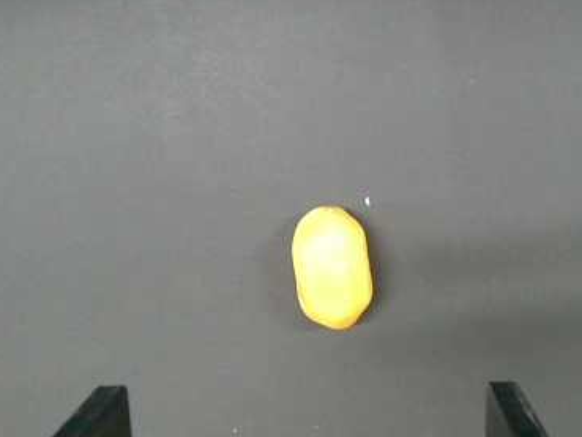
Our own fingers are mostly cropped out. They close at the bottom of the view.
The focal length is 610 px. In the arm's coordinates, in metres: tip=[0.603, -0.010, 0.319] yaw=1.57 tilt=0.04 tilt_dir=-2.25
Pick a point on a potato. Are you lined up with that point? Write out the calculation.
Potato: at (332, 268)
Spot straight below the gripper: (346, 254)
Offset right in the picture ≈ -0.010 m
Offset up in the picture ≈ -0.010 m
Picture right, in the arm's axes = (cos(yaw), sin(yaw)) = (cos(1.57), sin(1.57)) = (0.001, 1.000)
Picture up, in the arm's axes = (-sin(yaw), cos(yaw)) = (-1.000, 0.001)
Move = offset right * picture right + offset up * picture up = -0.010 * (0.001, 1.000) + (-0.010) * (-1.000, 0.001) = (0.010, -0.010) m
Target = tip + move = (0.603, -0.010) + (0.010, -0.010) = (0.613, -0.020) m
Length of the move = sqrt(0.010^2 + (-0.010)^2) = 0.014 m
Lined up (within 0.02 m)? 0.014 < 0.02, so yes
